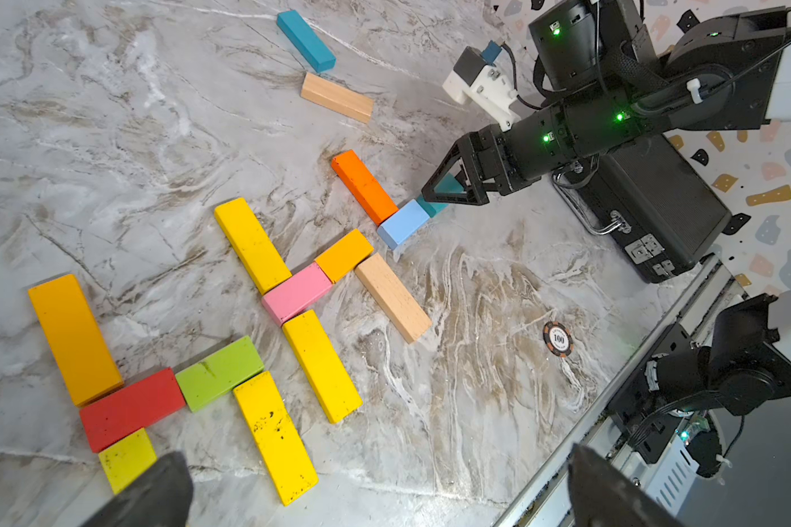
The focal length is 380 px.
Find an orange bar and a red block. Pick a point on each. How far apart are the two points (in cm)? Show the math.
Orange bar: at (356, 176), depth ≈ 43.0 cm
Red block: at (152, 398), depth ≈ 27.6 cm
Gap across the image ≈ 22.6 cm
Depth gap = 43.0 - 27.6 = 15.4 cm
Straight-line distance = √(gap across the image² + depth gap²) = √(22.6² + 15.4²) = 27.3 cm
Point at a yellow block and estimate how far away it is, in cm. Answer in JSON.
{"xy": [329, 379], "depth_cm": 32.6}
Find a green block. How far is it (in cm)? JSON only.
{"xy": [227, 368], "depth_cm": 30.4}
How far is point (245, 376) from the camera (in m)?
0.305
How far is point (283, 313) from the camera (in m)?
0.335
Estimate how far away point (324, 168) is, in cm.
44.0
